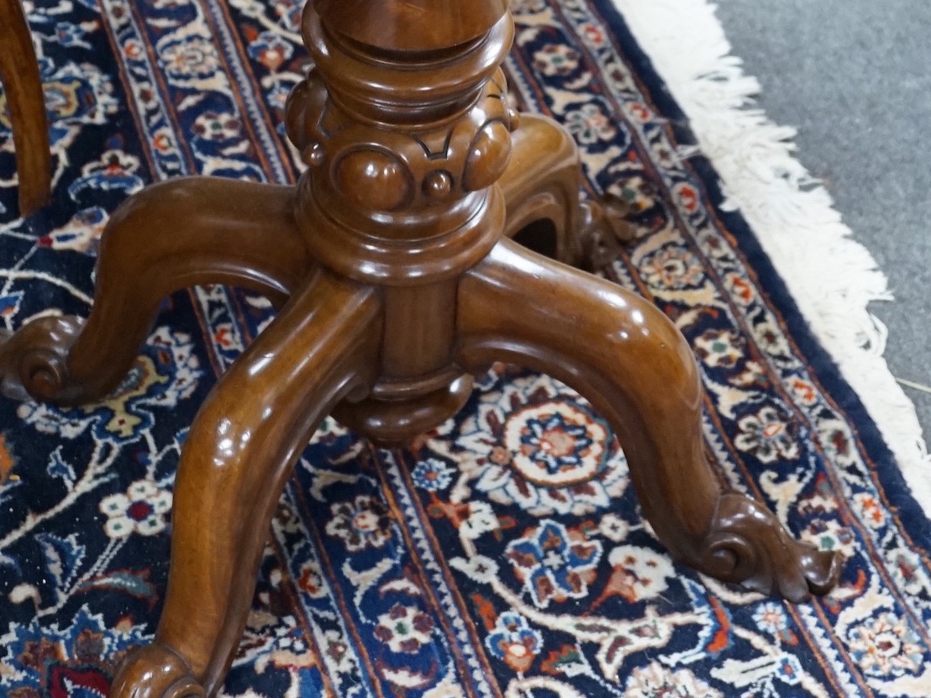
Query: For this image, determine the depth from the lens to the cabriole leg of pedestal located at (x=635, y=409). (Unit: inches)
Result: Approximately 59.4 inches.
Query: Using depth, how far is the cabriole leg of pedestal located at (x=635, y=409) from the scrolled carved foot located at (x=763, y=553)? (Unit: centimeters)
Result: It comes to 12.3 centimeters.
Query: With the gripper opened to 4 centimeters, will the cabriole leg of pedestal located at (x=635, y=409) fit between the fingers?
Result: No.
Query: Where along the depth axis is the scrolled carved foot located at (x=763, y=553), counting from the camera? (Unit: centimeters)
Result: It's roughly 155.3 centimeters from the lens.
